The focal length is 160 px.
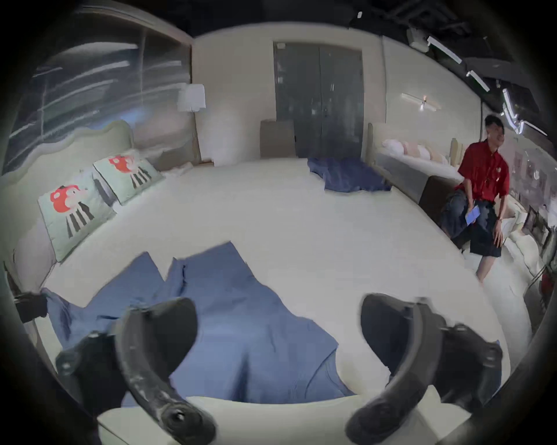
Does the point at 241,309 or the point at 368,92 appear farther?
the point at 368,92

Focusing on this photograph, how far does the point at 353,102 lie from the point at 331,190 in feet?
8.19

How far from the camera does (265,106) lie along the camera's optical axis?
2115mm

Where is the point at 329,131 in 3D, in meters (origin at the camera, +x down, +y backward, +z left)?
(-1.472, -2.321, -0.819)

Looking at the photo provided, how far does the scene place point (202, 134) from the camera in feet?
7.45

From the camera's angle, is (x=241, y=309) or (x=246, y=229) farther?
(x=246, y=229)

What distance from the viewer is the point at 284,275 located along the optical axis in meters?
0.29

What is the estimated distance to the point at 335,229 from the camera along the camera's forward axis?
0.40 m

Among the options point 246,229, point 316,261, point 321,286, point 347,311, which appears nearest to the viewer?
point 347,311

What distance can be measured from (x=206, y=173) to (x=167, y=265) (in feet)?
2.52

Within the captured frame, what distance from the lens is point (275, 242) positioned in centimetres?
37.2

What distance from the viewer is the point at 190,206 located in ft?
1.85

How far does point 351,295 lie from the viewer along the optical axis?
0.802ft

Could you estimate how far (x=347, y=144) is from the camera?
2.42 meters

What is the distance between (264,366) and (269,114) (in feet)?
9.02

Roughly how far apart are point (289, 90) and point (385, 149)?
5.610ft

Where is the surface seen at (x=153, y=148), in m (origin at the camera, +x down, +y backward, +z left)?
(-0.858, -1.423, 1.443)

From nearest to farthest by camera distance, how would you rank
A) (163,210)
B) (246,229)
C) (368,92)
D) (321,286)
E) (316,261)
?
(321,286)
(316,261)
(246,229)
(163,210)
(368,92)

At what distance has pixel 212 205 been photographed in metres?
0.55

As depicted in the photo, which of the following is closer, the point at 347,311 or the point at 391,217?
the point at 347,311

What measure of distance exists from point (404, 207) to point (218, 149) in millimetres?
2657

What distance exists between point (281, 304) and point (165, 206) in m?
0.62

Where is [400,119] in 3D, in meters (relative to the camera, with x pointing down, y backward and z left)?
(-1.822, -1.991, -2.152)
